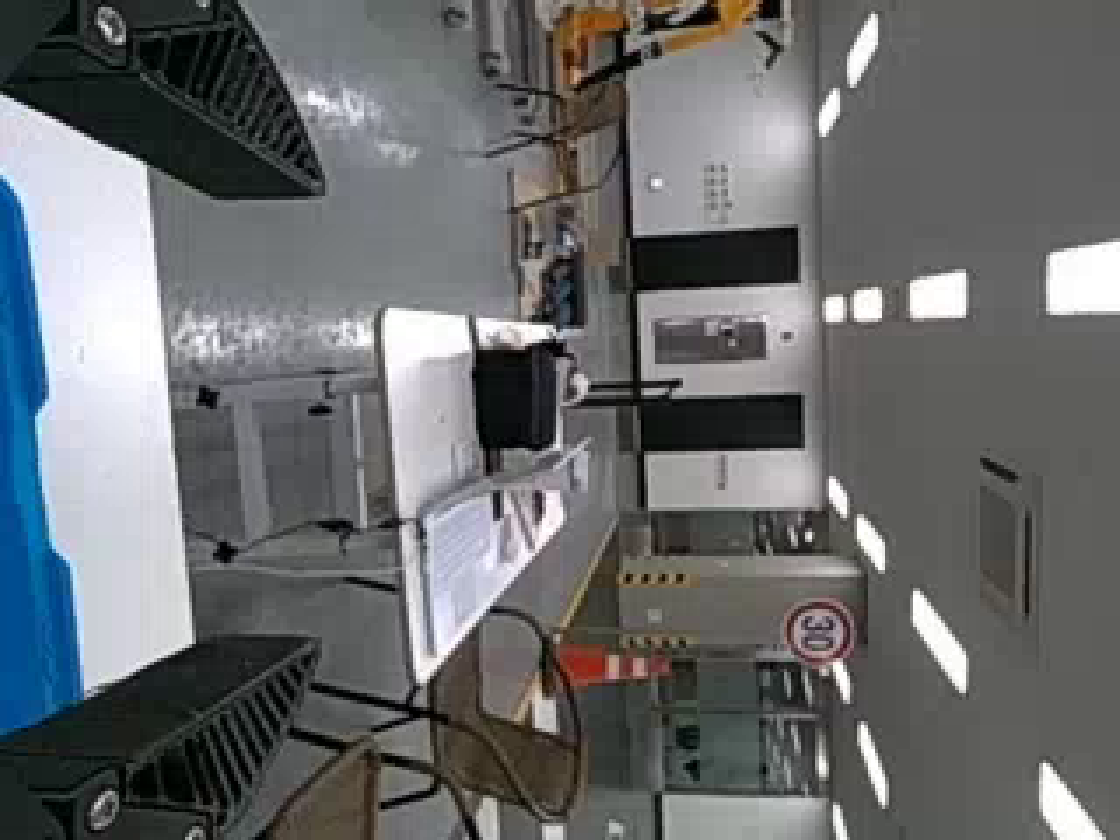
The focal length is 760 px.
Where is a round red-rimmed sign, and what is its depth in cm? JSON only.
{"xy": [820, 631], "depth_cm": 487.6}
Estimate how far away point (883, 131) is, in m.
6.646
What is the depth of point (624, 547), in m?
9.907
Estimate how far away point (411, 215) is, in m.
3.086
